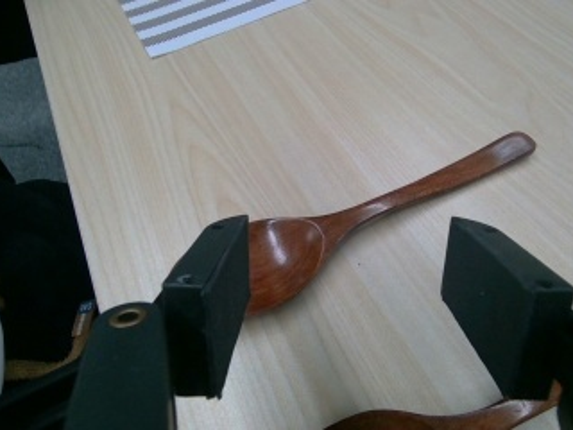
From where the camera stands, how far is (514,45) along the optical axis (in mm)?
236

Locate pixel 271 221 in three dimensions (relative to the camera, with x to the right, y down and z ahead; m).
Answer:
(-0.006, 0.003, 0.171)

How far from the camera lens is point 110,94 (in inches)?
9.97

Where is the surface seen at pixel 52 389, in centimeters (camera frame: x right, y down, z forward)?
(-3.7, 2.8, 6.4)

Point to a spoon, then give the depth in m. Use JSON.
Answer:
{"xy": [351, 223], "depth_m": 0.169}

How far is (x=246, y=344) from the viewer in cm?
15.7

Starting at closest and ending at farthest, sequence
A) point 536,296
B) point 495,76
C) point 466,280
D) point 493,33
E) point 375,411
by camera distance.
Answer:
point 536,296 → point 466,280 → point 375,411 → point 495,76 → point 493,33

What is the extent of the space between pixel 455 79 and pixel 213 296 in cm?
21.2

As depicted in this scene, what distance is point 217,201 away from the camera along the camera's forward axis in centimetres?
19.7

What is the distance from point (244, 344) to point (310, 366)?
28 millimetres

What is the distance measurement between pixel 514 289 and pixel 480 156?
13.4 cm

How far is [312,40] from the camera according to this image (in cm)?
26.1

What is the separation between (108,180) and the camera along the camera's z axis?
0.702 feet

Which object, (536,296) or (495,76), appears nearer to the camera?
(536,296)

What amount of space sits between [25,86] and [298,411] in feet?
5.156

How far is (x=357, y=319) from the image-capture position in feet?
0.515

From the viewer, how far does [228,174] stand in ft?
0.676

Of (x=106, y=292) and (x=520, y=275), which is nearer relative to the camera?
(x=520, y=275)
